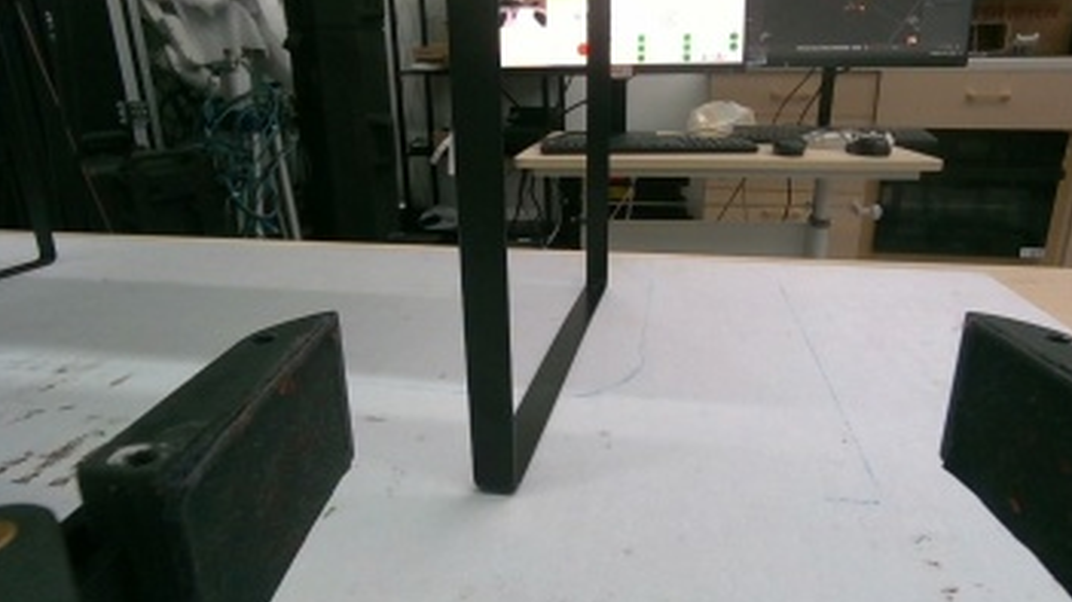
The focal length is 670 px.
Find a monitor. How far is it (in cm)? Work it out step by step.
Pixel: (859, 1)
Endpoints: (746, 1), (972, 1)
Apparent span = 972 - 746 = 226 px
Real span ≈ 46.8 cm
Depth = focal length * real span / apparent span = 670 * 46.8 / 226 = 138.7 cm
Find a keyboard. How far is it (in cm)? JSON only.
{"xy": [639, 142], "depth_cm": 135.2}
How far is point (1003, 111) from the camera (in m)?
2.14
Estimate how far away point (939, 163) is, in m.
1.21
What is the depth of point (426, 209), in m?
3.32
